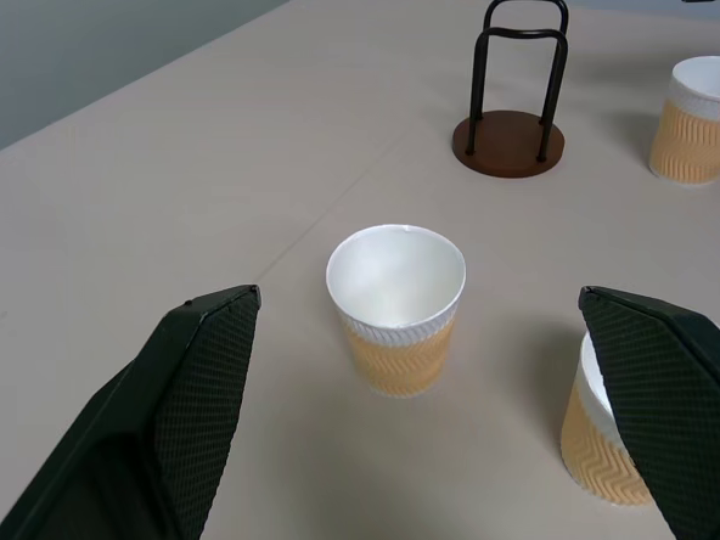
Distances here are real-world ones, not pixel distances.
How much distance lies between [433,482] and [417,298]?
99 millimetres

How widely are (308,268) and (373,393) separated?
11.8cm

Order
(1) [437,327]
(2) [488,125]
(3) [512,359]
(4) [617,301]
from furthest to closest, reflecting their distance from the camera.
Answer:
1. (2) [488,125]
2. (3) [512,359]
3. (1) [437,327]
4. (4) [617,301]

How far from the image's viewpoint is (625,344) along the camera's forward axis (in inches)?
3.37

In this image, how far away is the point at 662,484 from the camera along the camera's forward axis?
7.4cm

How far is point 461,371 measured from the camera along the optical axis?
292mm

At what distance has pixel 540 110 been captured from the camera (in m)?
0.472

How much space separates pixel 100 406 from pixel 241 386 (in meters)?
0.032

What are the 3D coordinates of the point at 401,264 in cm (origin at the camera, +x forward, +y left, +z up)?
(27.0, -2.4, 0.3)

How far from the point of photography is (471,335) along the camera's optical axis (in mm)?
308

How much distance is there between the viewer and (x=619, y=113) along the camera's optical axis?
1.483ft

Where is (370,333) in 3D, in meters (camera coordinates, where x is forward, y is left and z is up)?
(0.227, -0.005, -0.030)

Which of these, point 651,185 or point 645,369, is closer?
point 645,369

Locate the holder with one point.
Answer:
(511, 100)

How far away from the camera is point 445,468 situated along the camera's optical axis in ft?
0.835

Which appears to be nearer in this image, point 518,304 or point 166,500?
point 166,500

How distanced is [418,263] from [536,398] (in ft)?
0.343

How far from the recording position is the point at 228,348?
0.278 ft
